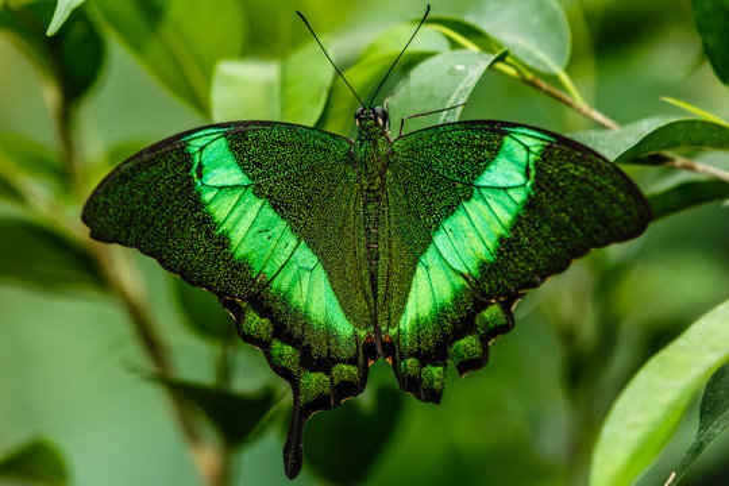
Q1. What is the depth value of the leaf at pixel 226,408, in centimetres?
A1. 19.9 cm.

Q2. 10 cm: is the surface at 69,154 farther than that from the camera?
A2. Yes.

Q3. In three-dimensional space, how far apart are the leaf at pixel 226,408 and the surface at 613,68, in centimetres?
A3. 11.2 cm.

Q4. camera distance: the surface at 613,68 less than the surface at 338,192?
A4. No.

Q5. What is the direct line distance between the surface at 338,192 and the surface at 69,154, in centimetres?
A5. 4.8 cm.

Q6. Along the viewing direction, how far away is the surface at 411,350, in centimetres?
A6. 19.1 cm.

